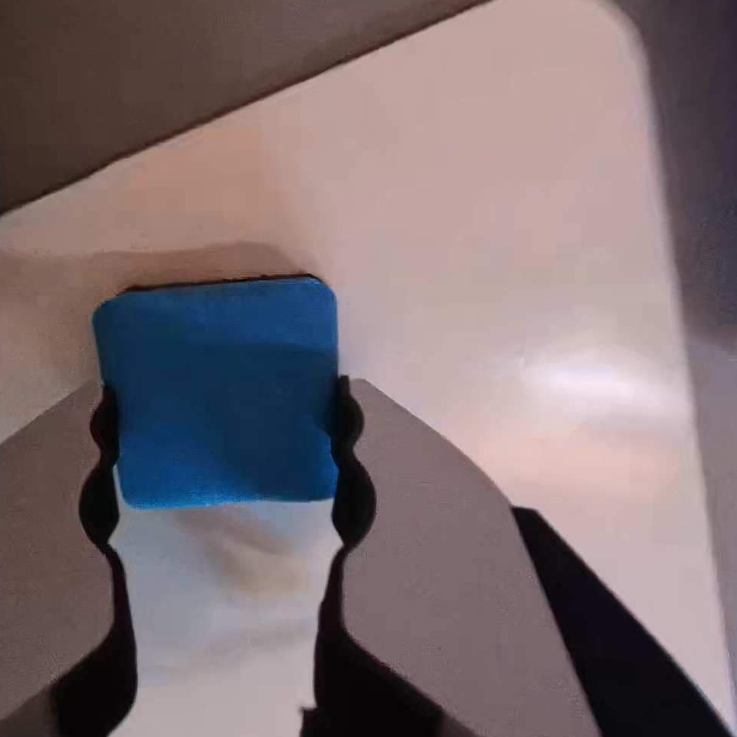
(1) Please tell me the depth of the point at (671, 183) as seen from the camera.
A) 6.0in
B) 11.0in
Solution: A)
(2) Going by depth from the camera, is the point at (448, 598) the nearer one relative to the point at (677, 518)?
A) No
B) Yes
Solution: B)
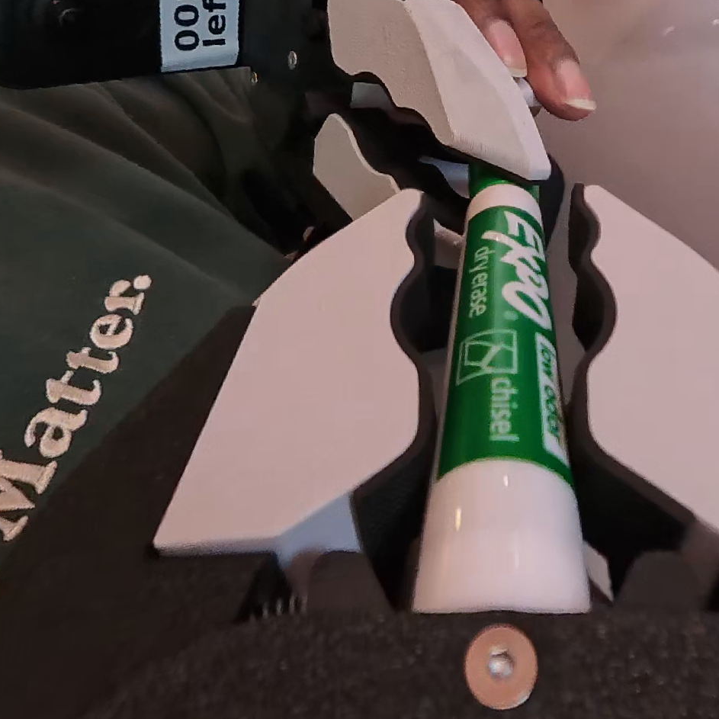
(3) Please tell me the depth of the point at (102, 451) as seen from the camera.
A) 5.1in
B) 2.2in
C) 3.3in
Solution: C)
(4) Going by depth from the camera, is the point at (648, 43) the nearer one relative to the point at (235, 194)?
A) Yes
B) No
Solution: A)
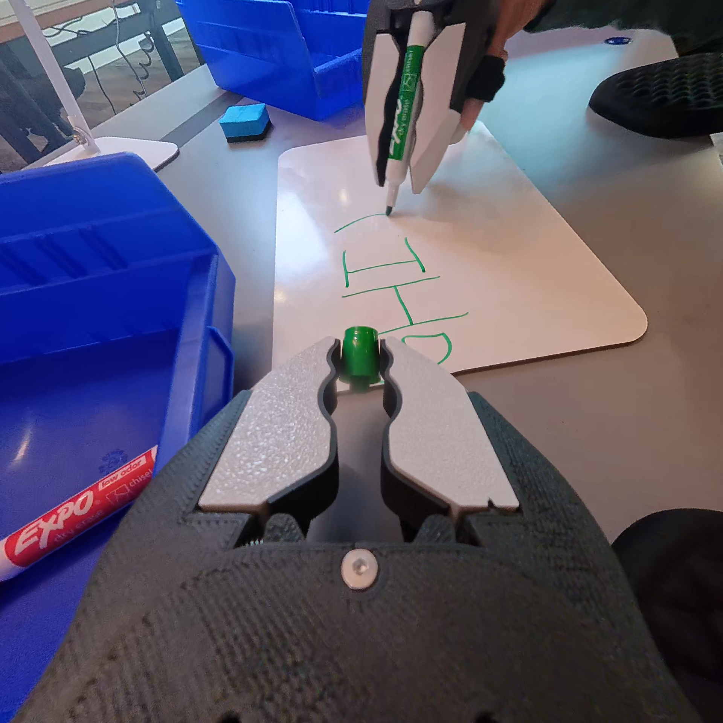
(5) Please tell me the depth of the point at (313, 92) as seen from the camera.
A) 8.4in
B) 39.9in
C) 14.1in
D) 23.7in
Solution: C)
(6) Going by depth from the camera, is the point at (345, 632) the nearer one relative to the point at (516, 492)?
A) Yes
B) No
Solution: A)
